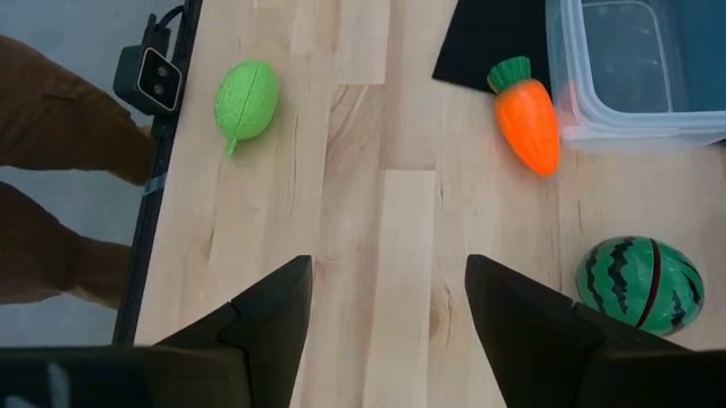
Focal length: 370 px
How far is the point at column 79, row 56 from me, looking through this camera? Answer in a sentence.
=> Measured from the camera, the point at column 79, row 56 is 152.8cm away.
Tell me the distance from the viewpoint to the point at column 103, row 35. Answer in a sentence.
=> The camera sees the point at column 103, row 35 at a depth of 153.9cm.
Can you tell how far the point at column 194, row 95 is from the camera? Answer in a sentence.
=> The z-distance from the camera to the point at column 194, row 95 is 34.9cm.
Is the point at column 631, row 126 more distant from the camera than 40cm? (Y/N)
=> N
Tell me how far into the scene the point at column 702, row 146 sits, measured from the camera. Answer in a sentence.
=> Along the camera's viewing axis, the point at column 702, row 146 is 26.7cm out.
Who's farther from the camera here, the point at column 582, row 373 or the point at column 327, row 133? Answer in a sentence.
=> Of the point at column 582, row 373 and the point at column 327, row 133, the one farther from the camera is the point at column 327, row 133.
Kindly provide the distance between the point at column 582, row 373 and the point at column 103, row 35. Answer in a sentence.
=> From the point at column 582, row 373 to the point at column 103, row 35 it is 200.3cm.
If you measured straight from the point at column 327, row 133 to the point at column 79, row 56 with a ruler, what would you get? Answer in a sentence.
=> Measured in 3D, the distance from the point at column 327, row 133 to the point at column 79, row 56 is 176.4cm.
